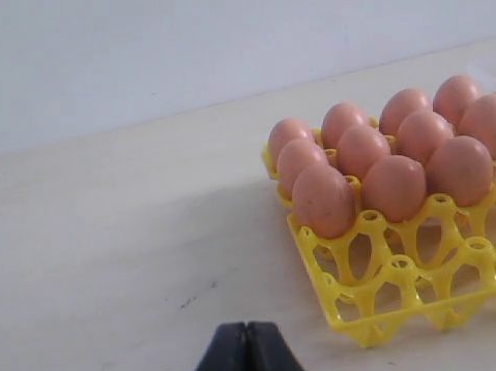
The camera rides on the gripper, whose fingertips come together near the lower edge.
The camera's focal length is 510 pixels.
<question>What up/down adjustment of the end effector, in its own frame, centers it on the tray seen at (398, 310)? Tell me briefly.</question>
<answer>It's 0.078 m down in the gripper's frame.</answer>
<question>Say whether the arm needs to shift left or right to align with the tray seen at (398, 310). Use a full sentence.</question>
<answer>Relative to my fingers, the tray seen at (398, 310) is on my right.</answer>
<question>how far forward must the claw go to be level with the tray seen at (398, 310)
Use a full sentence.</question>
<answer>In the pointing direction, the distance still to close between the jaws and the tray seen at (398, 310) is 0.158 m.</answer>
